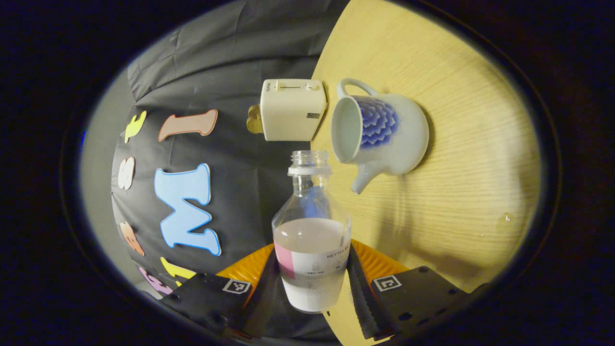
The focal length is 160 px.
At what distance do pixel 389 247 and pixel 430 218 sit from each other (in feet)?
0.268

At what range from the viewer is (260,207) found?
496mm

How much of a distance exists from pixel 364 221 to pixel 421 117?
19.9cm

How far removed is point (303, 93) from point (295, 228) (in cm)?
32.4

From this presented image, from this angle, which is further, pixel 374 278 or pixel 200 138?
pixel 200 138

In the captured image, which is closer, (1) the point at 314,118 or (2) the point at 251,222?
(1) the point at 314,118

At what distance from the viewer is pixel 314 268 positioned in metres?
0.088

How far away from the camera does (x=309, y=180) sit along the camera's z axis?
0.341 feet

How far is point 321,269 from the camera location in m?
0.089

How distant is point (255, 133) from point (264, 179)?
7.20 inches

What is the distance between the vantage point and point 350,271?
0.308 ft

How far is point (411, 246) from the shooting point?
121 mm

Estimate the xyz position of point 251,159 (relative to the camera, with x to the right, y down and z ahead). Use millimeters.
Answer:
(-193, -69, 510)

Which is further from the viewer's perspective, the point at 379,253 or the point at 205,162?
the point at 205,162

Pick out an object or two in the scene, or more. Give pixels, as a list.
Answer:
- white teapot (385, 134)
- water drop (504, 217)
- clear water bottle (311, 240)
- wooden table (456, 96)

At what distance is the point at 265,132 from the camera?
16.76 inches

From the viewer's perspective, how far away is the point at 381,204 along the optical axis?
0.611 feet

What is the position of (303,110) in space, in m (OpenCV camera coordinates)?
(-0.007, -0.175, 0.324)
